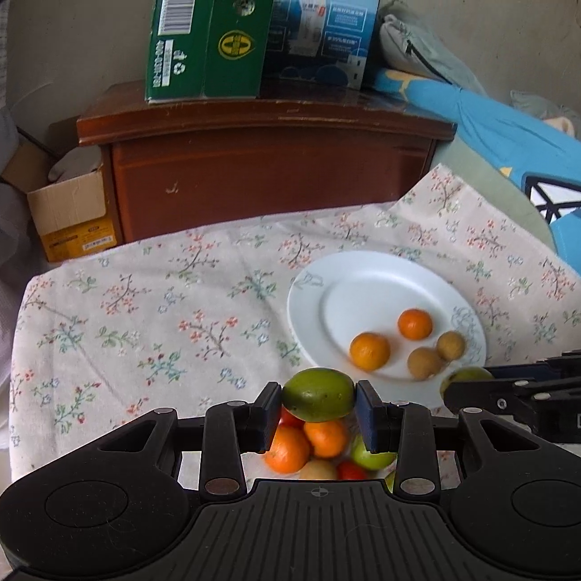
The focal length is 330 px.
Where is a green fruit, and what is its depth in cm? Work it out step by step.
Pixel: (318, 394)
Endpoints: (318, 368), (318, 422)
Span in the image = 422 - 368 = 54 px
Physical span ~ 2.5 cm
Distance from the camera = focal length * physical span / span in the image = 330 * 2.5 / 54 = 15.3 cm
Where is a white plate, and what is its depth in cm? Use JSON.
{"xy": [346, 295], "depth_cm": 34.5}
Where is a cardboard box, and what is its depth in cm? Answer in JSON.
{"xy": [207, 49], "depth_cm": 22.7}
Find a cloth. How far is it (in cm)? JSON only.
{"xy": [177, 321], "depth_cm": 29.0}
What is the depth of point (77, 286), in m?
0.29
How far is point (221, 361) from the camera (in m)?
0.27
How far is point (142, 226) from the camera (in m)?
0.34
